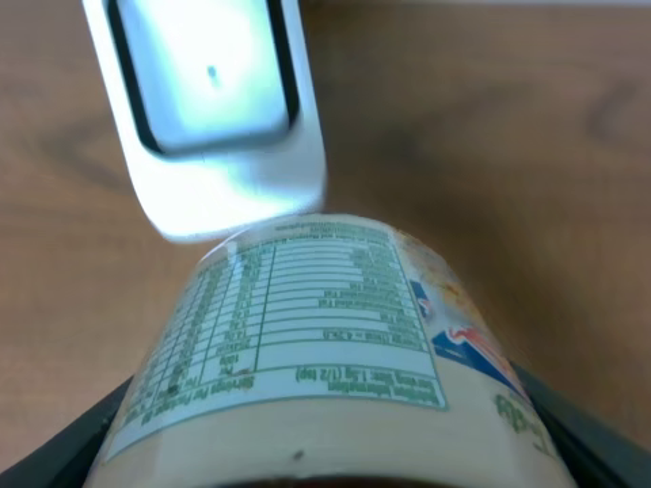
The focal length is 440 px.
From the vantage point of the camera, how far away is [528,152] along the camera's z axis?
294 mm

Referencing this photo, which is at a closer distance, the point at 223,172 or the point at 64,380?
the point at 223,172

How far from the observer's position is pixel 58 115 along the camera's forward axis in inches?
10.11

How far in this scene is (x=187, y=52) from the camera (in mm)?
189

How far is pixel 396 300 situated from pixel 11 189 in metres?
0.27

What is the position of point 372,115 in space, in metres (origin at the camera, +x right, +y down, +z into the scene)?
(0.030, -0.082, 0.283)

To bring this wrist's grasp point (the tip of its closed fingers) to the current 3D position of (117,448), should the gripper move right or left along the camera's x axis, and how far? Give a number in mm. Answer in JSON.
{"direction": "left", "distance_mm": 25}

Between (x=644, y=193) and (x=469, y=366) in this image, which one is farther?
(x=644, y=193)

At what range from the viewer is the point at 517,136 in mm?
295

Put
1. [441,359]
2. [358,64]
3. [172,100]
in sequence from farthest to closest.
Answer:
[358,64] → [172,100] → [441,359]

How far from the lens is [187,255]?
0.26 metres

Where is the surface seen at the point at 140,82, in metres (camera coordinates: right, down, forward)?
(-0.081, -0.071, 0.188)

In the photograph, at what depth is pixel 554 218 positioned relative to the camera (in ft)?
0.95

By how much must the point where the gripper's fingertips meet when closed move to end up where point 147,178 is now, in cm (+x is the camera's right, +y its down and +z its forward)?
(-7.7, -6.4, 10.0)

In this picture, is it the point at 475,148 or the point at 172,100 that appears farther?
the point at 475,148

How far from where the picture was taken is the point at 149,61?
187mm

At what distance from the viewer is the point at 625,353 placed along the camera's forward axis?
28.3cm

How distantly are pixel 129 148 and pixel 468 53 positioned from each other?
22.9cm

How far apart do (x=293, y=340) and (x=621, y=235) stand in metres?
0.31

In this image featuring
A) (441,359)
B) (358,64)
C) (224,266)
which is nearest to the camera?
(441,359)

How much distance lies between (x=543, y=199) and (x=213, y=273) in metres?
0.26

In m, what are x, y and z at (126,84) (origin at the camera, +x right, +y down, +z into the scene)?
(-0.086, -0.069, 0.186)

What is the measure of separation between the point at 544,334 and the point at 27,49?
36.3 centimetres

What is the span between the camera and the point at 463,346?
0.07m

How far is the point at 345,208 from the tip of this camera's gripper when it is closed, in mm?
186

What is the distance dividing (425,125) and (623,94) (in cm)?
14.7

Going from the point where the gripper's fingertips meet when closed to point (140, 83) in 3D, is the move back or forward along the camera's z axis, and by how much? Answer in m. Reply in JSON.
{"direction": "forward", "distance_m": 0.093}
